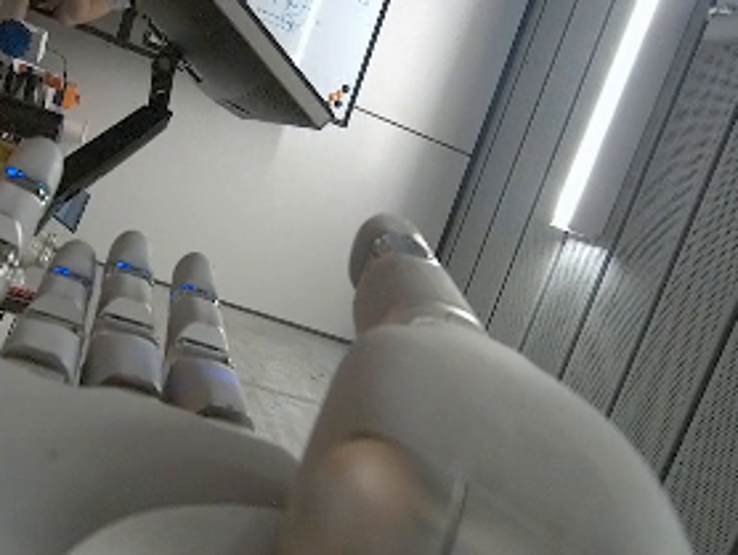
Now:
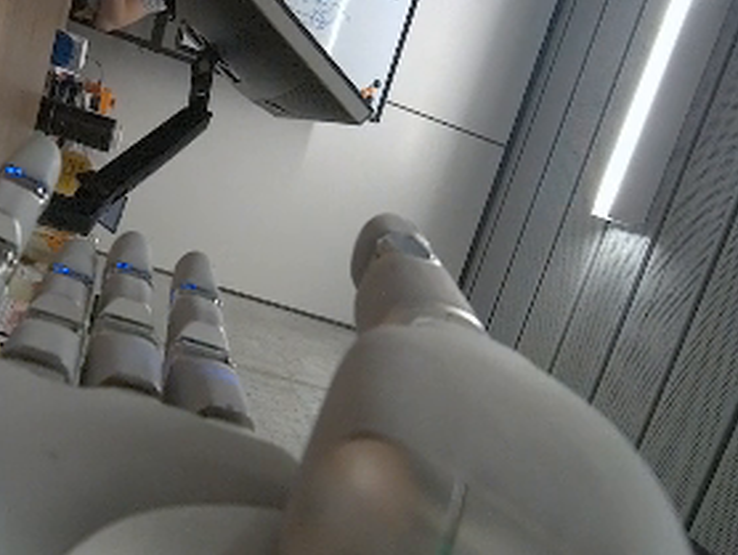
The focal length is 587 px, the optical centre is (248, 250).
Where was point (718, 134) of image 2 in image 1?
[673, 149]
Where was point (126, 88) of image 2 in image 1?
[90, 84]
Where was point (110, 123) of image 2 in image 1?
[56, 118]
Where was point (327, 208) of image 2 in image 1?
[295, 213]
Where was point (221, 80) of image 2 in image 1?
[183, 79]
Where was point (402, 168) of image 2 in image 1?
[370, 175]
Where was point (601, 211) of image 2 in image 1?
[560, 222]
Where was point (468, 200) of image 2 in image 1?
[434, 207]
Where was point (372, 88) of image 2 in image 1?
[340, 93]
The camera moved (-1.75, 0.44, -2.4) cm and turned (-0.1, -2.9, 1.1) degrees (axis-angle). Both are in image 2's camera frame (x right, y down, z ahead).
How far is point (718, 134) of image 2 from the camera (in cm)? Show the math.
Match in image 1: (673, 149)
Lens distortion: small, but non-square pixels can throw off triangulation
Depth ~ 156.8 cm
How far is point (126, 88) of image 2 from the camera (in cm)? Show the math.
Match in image 1: (90, 84)
Lens distortion: small, but non-square pixels can throw off triangulation
Depth ~ 211.9 cm
